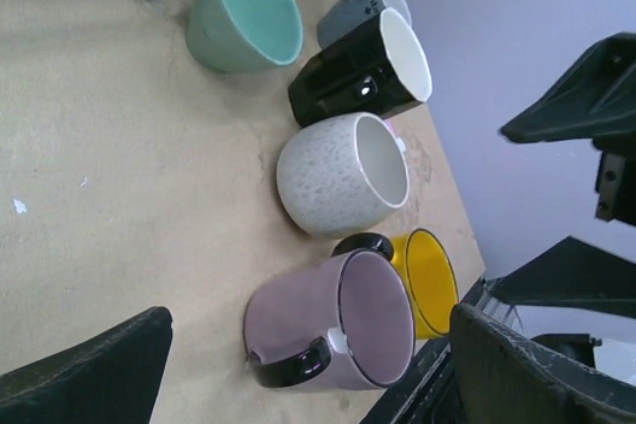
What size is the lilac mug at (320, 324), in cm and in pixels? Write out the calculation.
True span ~ 11.6 cm
Edges: (245, 334), (412, 313)
Apparent span = sqrt((412 - 245)**2 + (334 - 313)**2) = 168 px
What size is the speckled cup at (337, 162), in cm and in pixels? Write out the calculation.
True span ~ 8.8 cm
Edges: (323, 120), (360, 230)
Apparent span = sqrt((360 - 323)**2 + (230 - 120)**2) = 116 px
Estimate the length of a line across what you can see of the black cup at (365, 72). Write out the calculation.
True span ~ 12.9 cm
Edges: (292, 104), (422, 48)
Apparent span = sqrt((422 - 292)**2 + (104 - 48)**2) = 142 px
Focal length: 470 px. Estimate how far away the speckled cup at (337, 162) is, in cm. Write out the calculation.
Distance = focal length * true span / apparent span = 470 * 8.8 / 116 = 35.7 cm
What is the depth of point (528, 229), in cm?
74.4
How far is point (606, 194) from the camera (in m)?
0.266
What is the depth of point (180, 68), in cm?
33.6
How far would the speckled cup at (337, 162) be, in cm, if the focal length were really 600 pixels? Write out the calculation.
Distance = focal length * true span / apparent span = 600 * 8.8 / 116 = 45.5 cm
